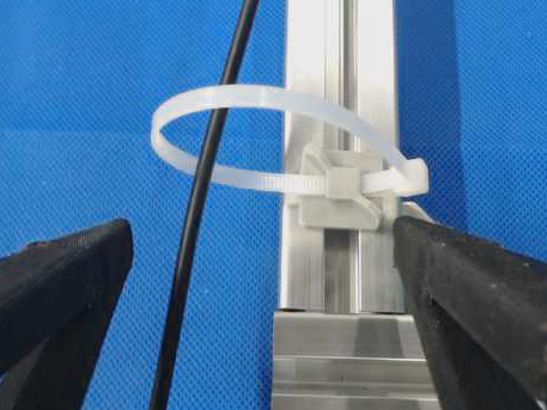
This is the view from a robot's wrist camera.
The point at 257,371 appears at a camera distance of 199 millimetres.
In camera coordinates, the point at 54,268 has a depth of 113 millimetres.
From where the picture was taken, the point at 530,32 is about 231 millimetres away.
